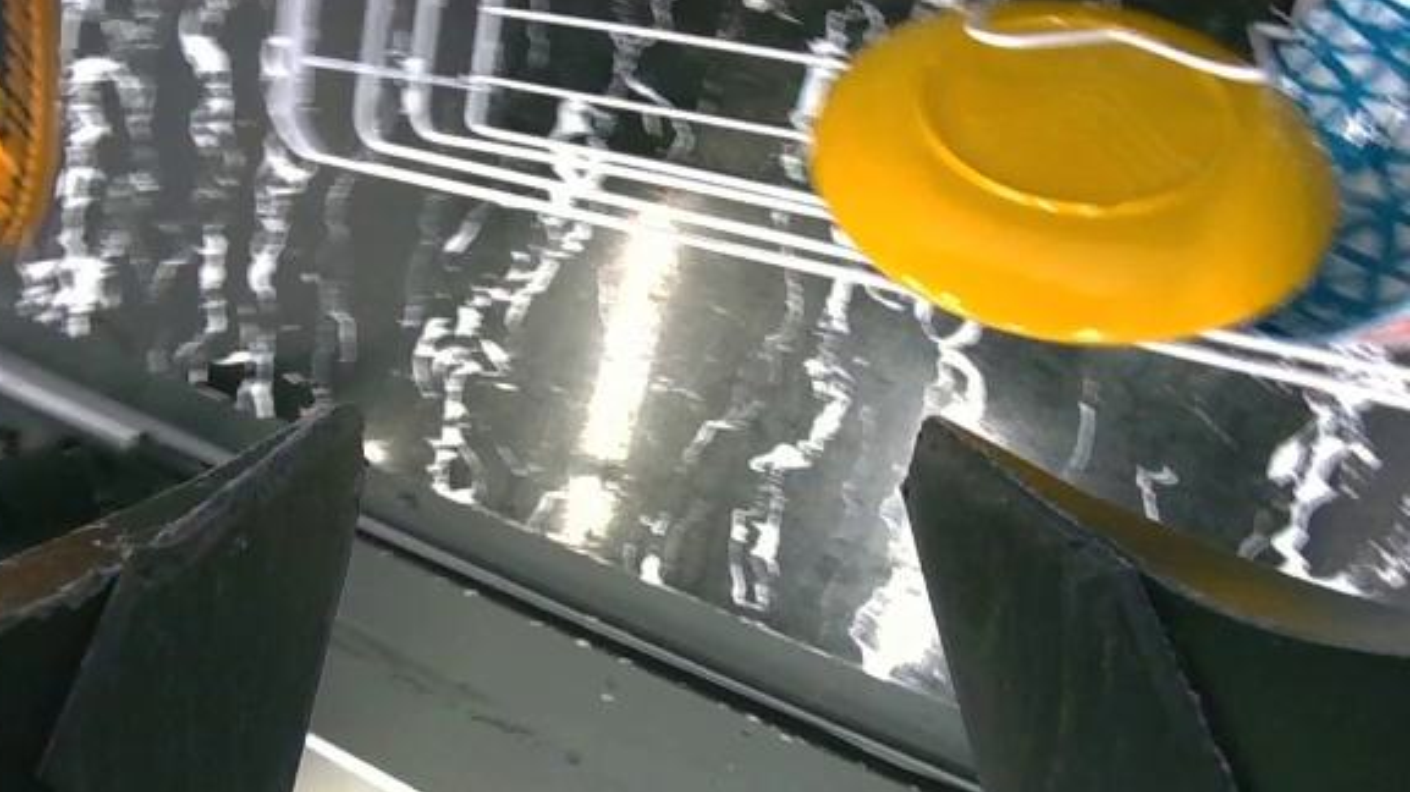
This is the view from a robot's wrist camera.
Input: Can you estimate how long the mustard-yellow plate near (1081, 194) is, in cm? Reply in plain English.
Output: End to end, the mustard-yellow plate near (1081, 194) spans about 14.1 centimetres.
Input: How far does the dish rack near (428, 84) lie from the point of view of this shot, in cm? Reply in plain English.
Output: The dish rack near (428, 84) sits 44.6 centimetres from the camera.
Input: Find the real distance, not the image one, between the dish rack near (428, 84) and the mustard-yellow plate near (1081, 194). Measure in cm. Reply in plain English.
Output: The dish rack near (428, 84) and the mustard-yellow plate near (1081, 194) are 29.8 centimetres apart.
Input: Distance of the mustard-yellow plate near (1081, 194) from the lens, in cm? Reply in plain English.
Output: The mustard-yellow plate near (1081, 194) has a depth from the camera of 25.6 centimetres.
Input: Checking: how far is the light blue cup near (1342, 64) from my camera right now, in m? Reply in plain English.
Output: The light blue cup near (1342, 64) appears at a camera distance of 0.284 metres.
